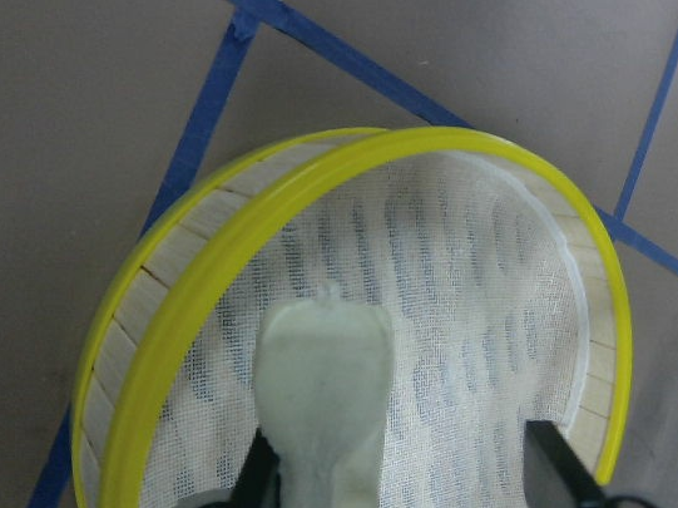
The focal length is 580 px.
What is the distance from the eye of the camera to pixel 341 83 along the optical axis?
0.232 meters

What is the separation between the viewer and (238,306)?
19.8cm

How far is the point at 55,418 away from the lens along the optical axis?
0.662 feet

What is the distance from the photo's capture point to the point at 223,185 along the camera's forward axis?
197mm

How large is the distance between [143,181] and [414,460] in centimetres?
16.0

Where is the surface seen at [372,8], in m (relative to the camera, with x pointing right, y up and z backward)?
(0.014, 0.100, -0.233)

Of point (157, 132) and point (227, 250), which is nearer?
point (227, 250)

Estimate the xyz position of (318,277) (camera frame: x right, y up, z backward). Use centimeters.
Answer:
(-0.7, -0.9, -21.4)

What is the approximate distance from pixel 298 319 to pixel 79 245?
0.312ft

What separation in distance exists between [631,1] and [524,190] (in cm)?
16.1

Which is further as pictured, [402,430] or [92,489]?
[402,430]

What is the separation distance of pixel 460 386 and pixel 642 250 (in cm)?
17.3

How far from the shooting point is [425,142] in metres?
0.184

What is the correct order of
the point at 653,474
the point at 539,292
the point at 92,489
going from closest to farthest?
the point at 92,489 → the point at 539,292 → the point at 653,474

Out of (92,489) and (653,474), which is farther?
(653,474)

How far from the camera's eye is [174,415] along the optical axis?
0.192 metres

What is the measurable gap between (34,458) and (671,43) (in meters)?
0.380

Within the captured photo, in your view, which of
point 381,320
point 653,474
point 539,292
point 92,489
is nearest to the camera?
point 381,320

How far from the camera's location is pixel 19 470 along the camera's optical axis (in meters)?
0.199

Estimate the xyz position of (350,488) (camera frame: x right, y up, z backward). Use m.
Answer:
(0.003, -0.058, -0.146)

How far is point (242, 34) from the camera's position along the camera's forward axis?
0.210 m

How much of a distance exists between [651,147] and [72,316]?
32.2cm

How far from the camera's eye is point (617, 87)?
1.033ft
